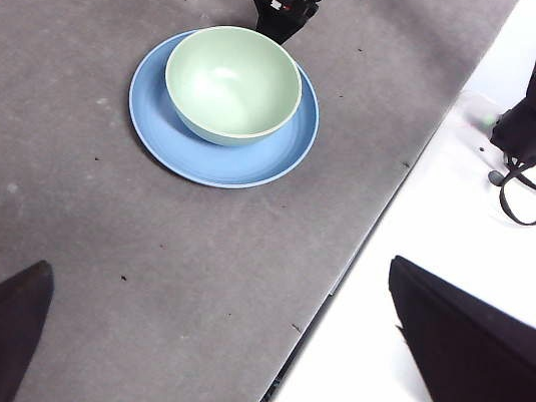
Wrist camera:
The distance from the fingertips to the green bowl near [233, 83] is 0.404 m.
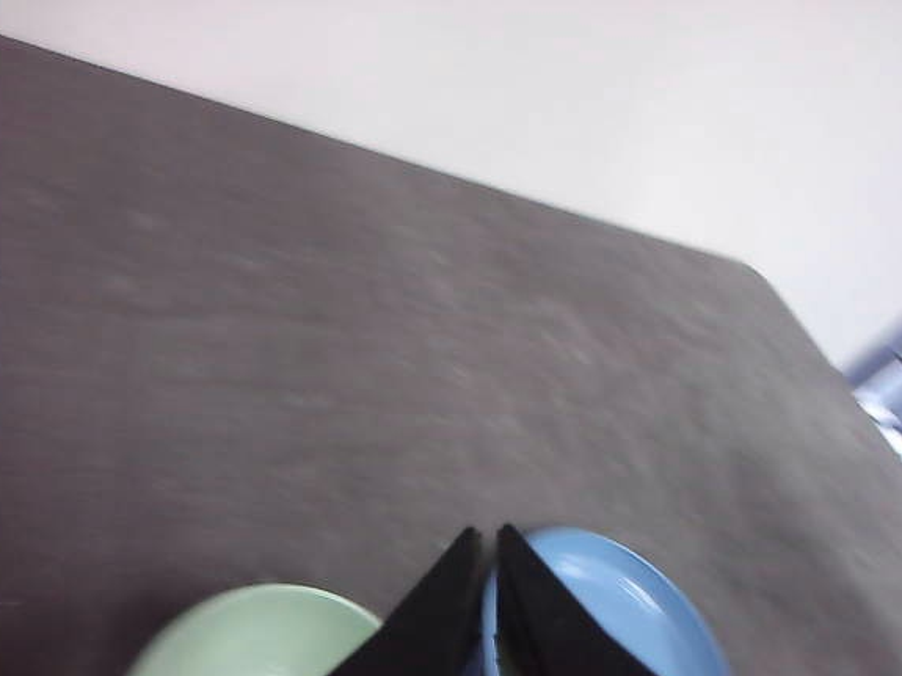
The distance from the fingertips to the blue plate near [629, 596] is 0.438 m.
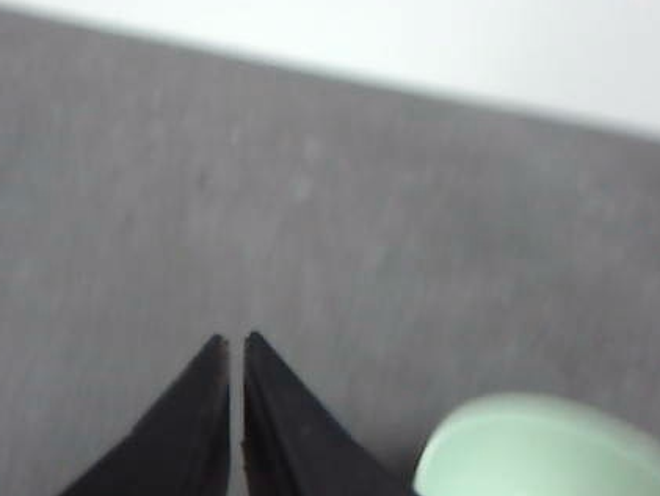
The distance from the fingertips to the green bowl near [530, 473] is 0.235 m.
